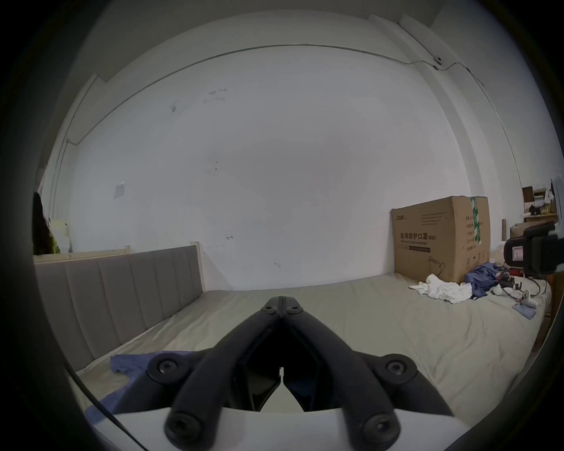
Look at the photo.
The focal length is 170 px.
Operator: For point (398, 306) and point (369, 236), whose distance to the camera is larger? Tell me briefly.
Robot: For point (398, 306) versus point (369, 236), the deeper object is point (369, 236).
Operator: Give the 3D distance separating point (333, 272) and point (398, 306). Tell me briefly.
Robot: The straight-line distance between point (333, 272) and point (398, 306) is 0.575 metres.
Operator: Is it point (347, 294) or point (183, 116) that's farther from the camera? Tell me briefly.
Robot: Looking at point (347, 294) and point (183, 116), the one further back is point (183, 116).
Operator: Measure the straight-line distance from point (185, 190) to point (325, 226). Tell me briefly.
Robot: The straight-line distance between point (185, 190) and point (325, 226) is 1.142 metres.
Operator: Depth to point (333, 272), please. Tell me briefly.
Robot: Looking through the camera, point (333, 272) is about 1.134 metres away.
